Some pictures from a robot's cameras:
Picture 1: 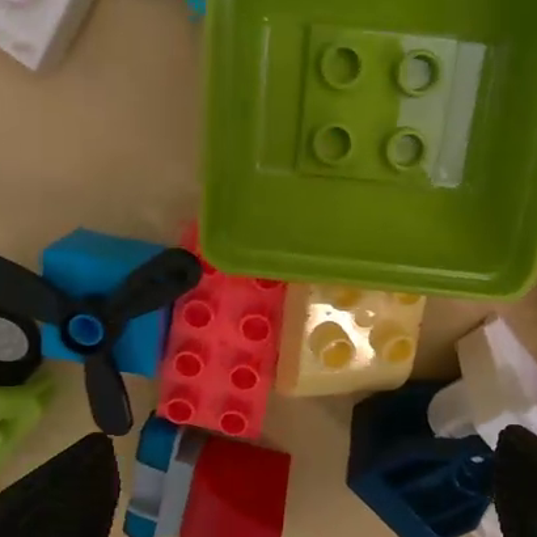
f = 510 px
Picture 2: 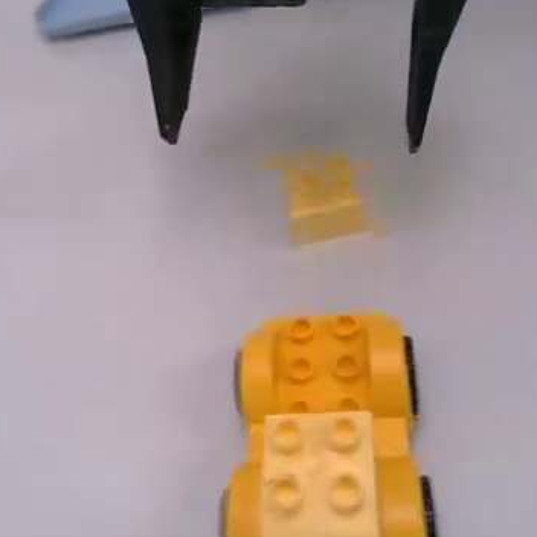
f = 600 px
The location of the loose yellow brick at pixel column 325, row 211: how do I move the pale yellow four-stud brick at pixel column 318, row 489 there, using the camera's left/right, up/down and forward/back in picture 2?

right by 0.5 inches / up by 2.9 inches / forward by 4.1 inches

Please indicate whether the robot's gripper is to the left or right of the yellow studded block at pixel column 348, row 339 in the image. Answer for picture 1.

left

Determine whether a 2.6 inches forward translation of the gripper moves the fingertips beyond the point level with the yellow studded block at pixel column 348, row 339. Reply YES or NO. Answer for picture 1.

YES

